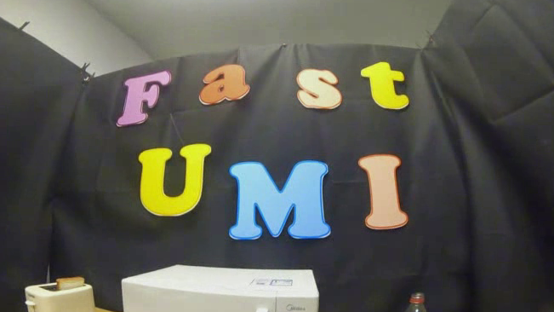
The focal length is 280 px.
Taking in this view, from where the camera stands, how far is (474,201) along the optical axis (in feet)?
2.617

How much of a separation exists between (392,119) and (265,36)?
6.079ft

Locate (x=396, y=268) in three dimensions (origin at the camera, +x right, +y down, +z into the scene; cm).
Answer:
(41.1, 40.2, 80.0)

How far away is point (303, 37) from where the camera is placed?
2.425m

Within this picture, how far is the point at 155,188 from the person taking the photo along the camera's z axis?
98.4cm

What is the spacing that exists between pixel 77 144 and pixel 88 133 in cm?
8.1

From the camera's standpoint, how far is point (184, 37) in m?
2.370

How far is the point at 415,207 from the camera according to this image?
0.887 metres

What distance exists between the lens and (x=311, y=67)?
1.189m

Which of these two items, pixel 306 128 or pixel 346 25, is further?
pixel 346 25

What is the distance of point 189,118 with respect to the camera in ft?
3.651

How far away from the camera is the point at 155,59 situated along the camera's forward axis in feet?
8.479

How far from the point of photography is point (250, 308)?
1.334 feet

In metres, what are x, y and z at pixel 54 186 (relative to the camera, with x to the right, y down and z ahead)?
(-0.996, 0.099, 0.968)

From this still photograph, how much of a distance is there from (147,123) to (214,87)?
338 millimetres

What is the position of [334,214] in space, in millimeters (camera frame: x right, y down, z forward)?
(193, 216, 897)

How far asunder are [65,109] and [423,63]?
1762 mm

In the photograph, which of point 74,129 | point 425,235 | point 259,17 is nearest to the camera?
point 425,235

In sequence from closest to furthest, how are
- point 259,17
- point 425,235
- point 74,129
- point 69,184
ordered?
point 425,235 → point 69,184 → point 74,129 → point 259,17

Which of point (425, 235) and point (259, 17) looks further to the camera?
point (259, 17)

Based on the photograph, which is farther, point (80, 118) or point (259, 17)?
point (259, 17)

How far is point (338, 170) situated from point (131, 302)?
0.785m

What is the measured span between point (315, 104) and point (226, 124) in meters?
0.359
